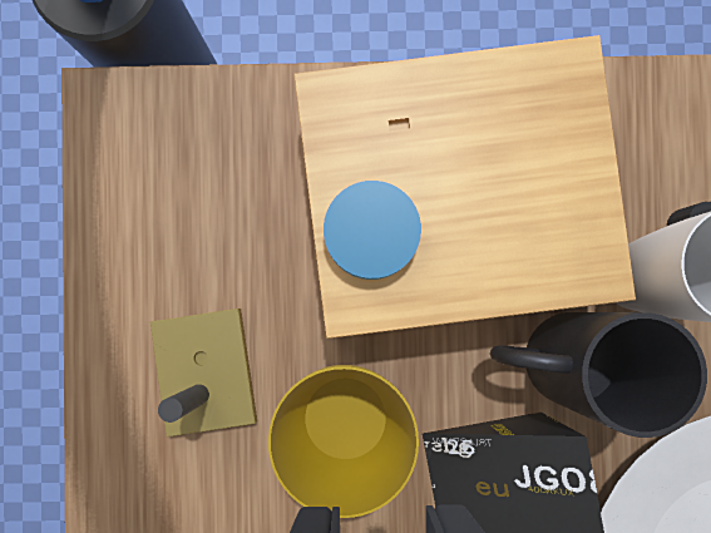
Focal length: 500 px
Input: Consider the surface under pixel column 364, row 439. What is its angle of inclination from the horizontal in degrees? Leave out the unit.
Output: 0
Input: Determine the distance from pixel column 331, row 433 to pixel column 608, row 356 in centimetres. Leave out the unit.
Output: 19.9
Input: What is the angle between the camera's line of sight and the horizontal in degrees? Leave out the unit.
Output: 85
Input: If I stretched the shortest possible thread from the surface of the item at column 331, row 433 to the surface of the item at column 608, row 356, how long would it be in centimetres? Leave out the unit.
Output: 5.9
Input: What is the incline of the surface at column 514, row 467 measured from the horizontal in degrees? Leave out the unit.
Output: 39
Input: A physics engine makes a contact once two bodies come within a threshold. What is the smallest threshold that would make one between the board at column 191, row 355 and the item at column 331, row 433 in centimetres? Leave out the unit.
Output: 2.9
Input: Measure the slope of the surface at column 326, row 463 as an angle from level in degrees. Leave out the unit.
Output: 67
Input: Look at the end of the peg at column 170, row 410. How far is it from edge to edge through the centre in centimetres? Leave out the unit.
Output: 1.4
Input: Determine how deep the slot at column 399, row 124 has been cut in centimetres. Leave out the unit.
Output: 0.5
